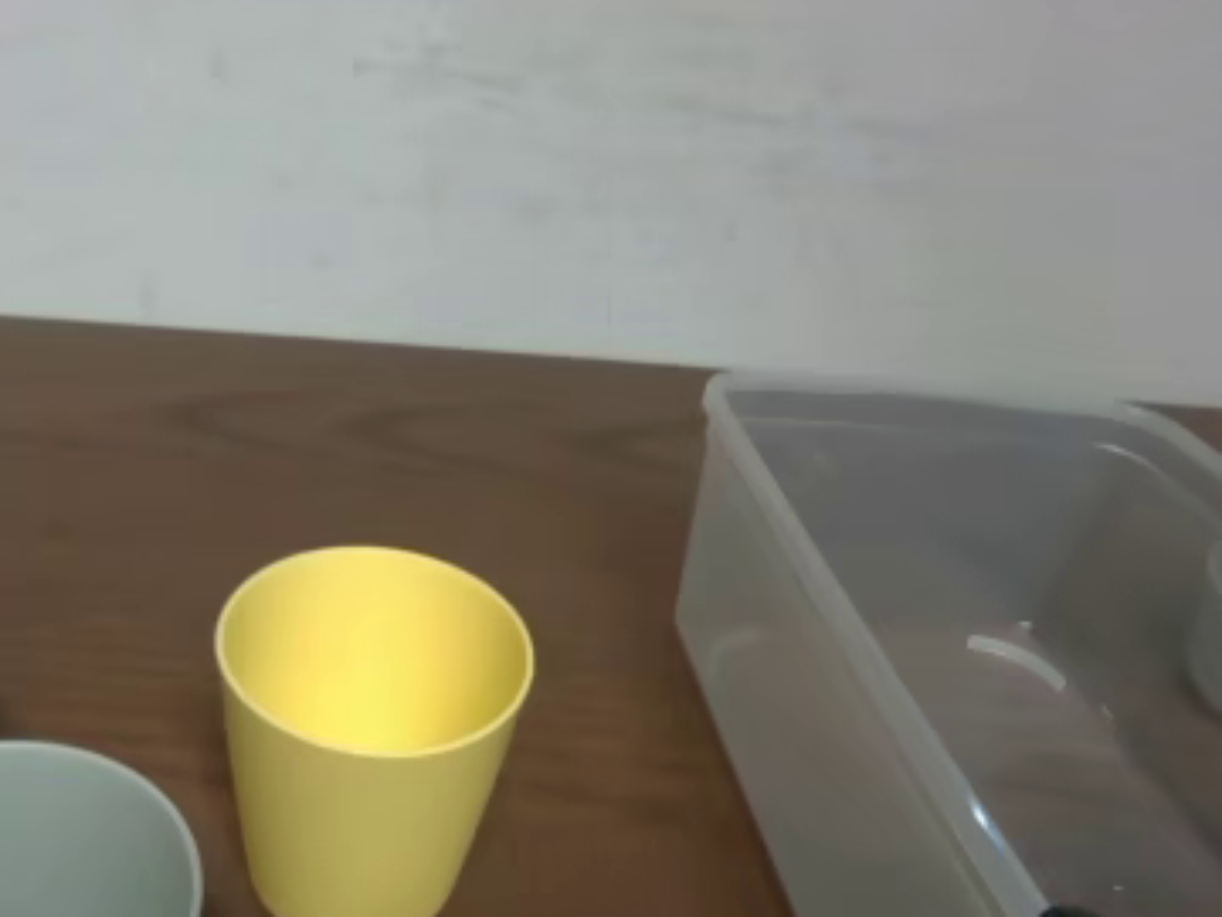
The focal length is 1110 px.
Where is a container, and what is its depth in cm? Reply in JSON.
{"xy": [948, 568], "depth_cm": 42.9}
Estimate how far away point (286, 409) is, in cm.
53.2
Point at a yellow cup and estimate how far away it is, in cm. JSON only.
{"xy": [368, 636], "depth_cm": 30.0}
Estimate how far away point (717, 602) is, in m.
0.368
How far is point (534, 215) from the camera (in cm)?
57.2
